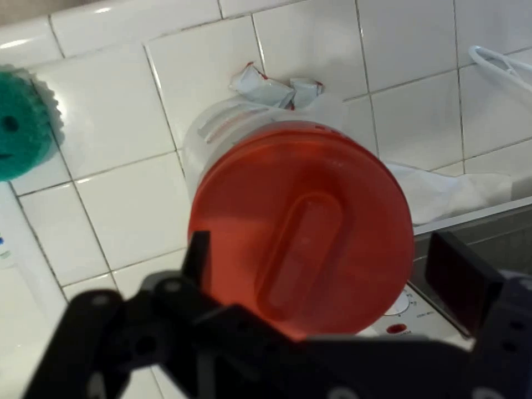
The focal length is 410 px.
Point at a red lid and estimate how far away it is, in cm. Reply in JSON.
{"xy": [300, 204], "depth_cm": 19.1}
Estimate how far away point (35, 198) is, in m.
0.416
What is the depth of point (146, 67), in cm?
39.9
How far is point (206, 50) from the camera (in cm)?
40.6
